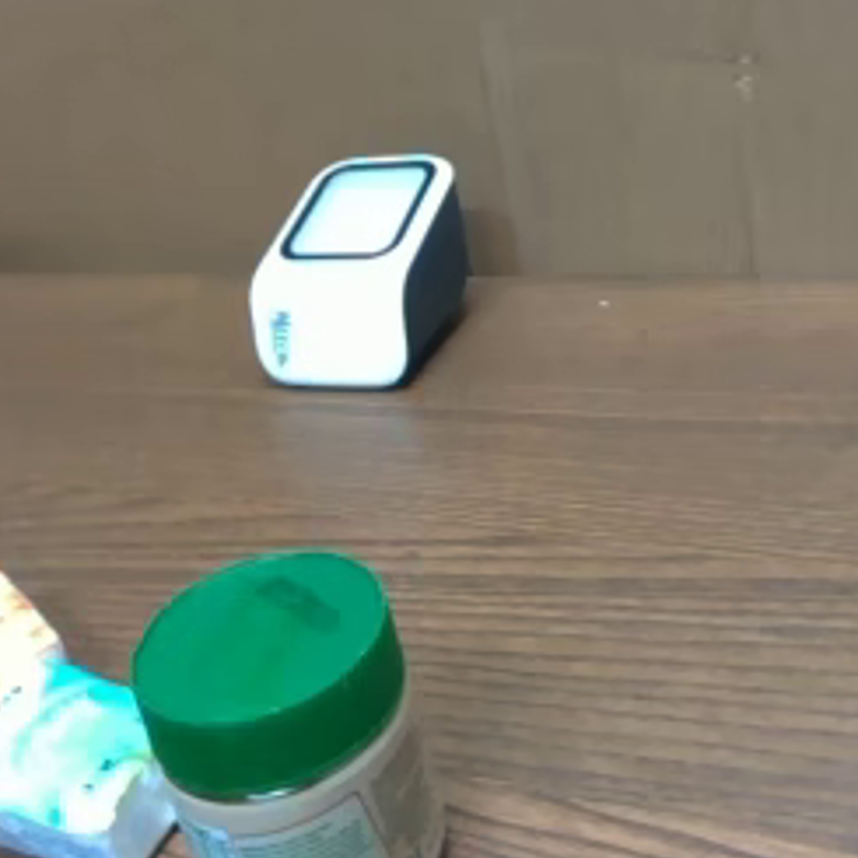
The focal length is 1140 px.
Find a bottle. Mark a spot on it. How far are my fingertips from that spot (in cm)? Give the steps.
Where the fingertips would meet: at (523, 755), depth: about 9.5 cm
Bottle: at (267, 663), depth: about 27.3 cm
Ahead = object depth - fingertip depth = 27.3 - 9.5 = 17.8 cm
Right of the fingertips: about -6.2 cm
Down from the fingertips: about 4.4 cm
Distance = sqrt(ahead^2 + right^2 + down^2) = sqrt(17.8^2 + (-6.2)^2 + 4.4^2) = 19.4 cm
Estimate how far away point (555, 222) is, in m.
0.684
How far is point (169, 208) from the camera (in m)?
0.802
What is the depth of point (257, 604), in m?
0.295
